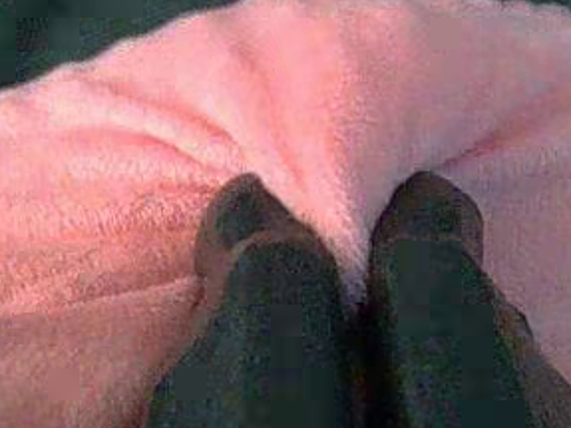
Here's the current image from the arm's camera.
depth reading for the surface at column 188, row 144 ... 4.5 in
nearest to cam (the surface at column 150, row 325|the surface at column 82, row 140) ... the surface at column 150, row 325
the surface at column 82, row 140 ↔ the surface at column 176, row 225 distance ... 1.0 in
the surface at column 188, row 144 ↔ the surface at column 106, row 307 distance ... 1.1 in
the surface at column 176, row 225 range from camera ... 4.3 in
